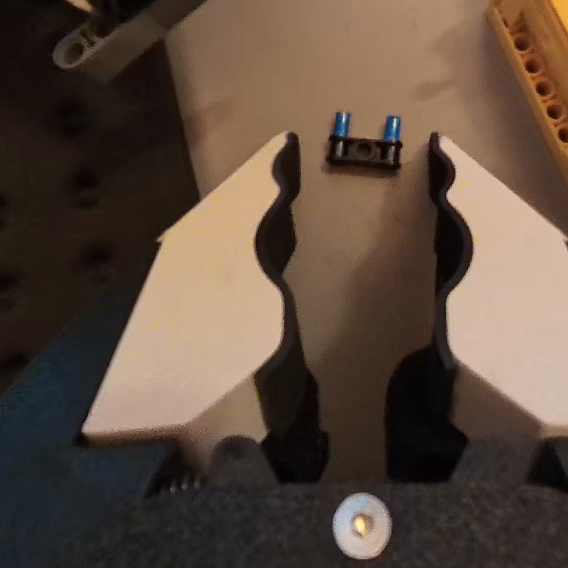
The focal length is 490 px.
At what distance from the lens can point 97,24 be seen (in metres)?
0.095

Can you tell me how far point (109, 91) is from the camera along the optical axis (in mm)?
145

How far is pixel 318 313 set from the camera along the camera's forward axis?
0.152 metres

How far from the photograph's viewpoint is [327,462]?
5.99 inches

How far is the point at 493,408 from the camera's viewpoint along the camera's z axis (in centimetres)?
6.7

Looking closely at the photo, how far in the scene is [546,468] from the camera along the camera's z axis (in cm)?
6.4

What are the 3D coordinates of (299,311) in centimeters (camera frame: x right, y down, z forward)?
(0.6, 0.7, 15.3)

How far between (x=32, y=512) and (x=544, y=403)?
0.205ft

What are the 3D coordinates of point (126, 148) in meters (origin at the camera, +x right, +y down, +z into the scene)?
(-0.044, -0.040, 0.144)

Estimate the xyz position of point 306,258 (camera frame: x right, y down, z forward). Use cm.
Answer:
(0.8, -0.9, 15.2)

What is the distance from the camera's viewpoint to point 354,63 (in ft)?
0.484

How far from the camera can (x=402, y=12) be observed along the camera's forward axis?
143 millimetres

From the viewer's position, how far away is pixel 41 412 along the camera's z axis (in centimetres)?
7.5
